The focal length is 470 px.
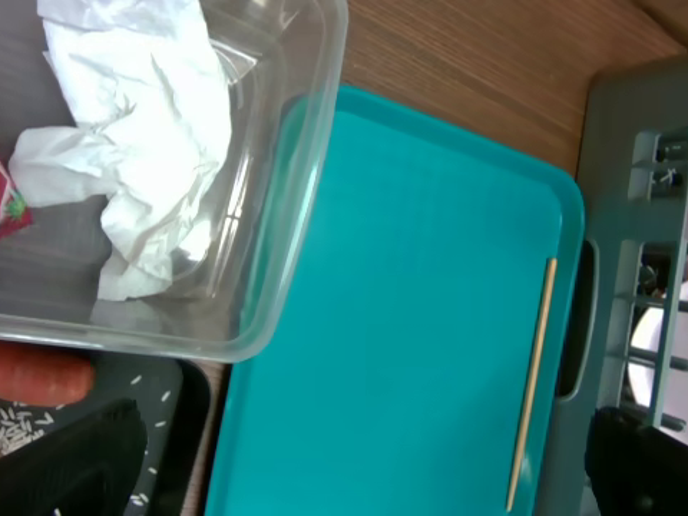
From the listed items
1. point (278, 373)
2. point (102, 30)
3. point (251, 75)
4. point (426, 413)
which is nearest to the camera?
point (102, 30)

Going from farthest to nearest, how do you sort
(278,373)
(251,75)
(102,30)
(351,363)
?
(351,363) > (278,373) > (251,75) > (102,30)

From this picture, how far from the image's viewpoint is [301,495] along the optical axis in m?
0.336

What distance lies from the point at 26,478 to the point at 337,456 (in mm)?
308

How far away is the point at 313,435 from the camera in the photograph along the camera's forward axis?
338 millimetres

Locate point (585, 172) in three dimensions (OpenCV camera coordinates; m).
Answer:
(0.233, -0.082, 0.437)

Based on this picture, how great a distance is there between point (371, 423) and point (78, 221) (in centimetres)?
24.4

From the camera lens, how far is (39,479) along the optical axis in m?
0.068

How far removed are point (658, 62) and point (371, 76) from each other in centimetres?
26.9

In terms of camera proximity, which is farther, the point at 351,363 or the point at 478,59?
the point at 478,59

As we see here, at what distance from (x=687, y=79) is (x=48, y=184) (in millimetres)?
466

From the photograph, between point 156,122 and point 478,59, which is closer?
point 156,122

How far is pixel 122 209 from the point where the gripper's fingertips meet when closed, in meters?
0.211

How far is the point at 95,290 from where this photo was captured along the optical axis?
0.885 feet

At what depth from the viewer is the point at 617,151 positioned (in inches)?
16.26

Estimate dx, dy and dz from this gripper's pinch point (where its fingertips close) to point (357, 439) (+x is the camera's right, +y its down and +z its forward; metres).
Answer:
(0.007, 0.104, 0.259)

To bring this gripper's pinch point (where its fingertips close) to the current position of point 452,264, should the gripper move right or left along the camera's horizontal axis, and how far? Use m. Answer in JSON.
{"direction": "right", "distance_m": 0.086}

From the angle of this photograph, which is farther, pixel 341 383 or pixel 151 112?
pixel 341 383

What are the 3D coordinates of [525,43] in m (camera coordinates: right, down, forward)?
(0.162, -0.191, 0.405)

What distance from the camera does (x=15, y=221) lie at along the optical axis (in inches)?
9.42

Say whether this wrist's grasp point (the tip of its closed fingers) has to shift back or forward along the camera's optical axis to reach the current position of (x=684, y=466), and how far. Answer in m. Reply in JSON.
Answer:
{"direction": "back", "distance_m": 0.029}

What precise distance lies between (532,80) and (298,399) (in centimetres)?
33.9

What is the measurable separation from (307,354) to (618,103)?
0.362m

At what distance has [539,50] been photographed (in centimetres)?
41.3

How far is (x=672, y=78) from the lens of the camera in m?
0.379

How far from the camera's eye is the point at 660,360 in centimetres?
35.7

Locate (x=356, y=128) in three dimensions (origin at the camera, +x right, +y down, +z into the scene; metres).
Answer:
(0.009, -0.093, 0.337)
